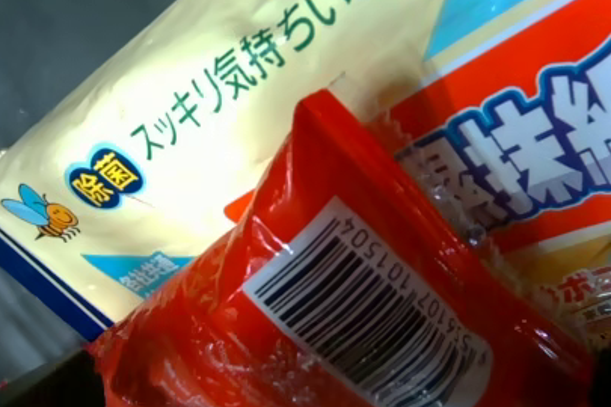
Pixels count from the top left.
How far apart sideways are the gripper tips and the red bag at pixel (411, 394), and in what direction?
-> 1.2 centimetres to the right
